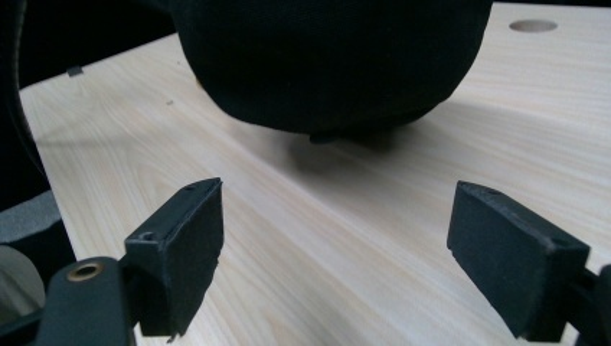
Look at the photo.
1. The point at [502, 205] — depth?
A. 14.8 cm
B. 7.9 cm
B. 7.9 cm
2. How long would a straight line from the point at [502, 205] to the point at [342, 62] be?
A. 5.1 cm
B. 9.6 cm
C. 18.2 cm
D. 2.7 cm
B. 9.6 cm
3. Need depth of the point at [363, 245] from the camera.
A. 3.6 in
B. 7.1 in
B. 7.1 in
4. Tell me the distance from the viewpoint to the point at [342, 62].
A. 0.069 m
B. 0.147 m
B. 0.147 m
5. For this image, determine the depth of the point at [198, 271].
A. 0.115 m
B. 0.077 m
B. 0.077 m
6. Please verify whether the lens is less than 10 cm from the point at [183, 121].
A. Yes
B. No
B. No
